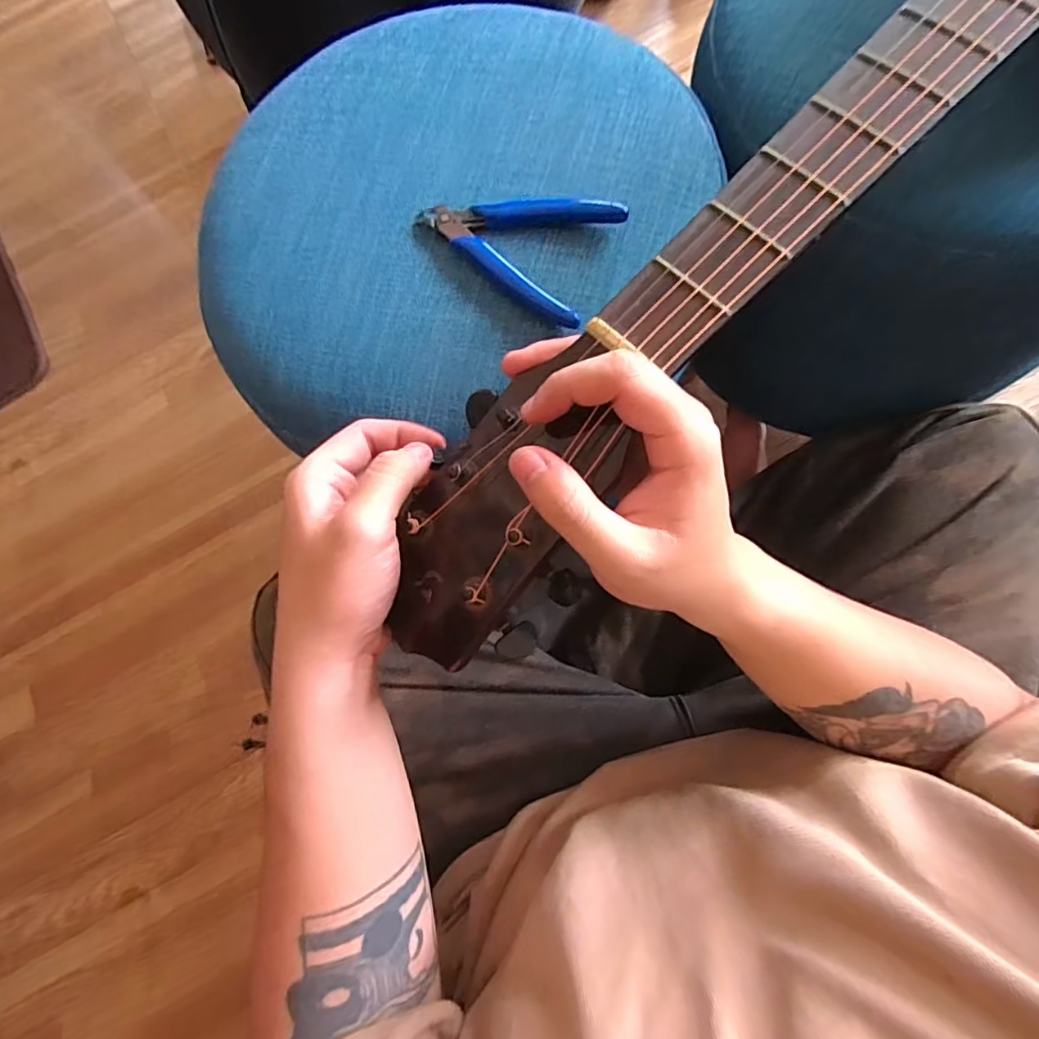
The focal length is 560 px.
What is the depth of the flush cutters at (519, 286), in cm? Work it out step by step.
Edges: (414, 221), (626, 221)
Actual size ≈ 12.2 cm
Size in the image = 626 - 414 = 212 px
Distance from the camera = focal length * actual size / size in the image = 560 * 12.2 / 212 = 32.2 cm
